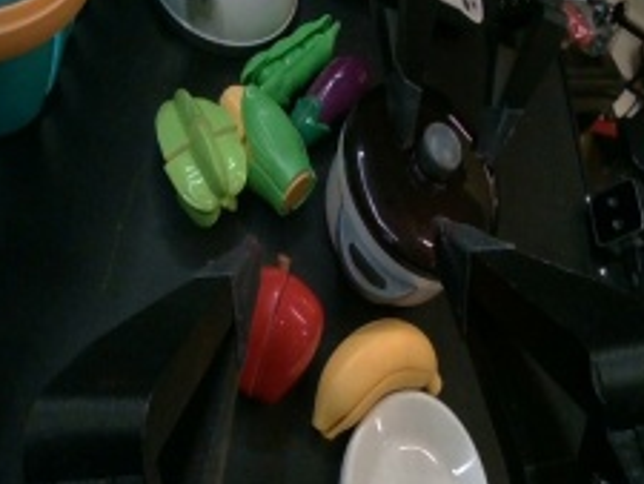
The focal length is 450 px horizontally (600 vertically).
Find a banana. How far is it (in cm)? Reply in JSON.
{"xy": [384, 356], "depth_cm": 25.9}
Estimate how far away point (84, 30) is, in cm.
29.2
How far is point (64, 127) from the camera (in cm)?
26.5
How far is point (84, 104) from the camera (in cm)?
27.5
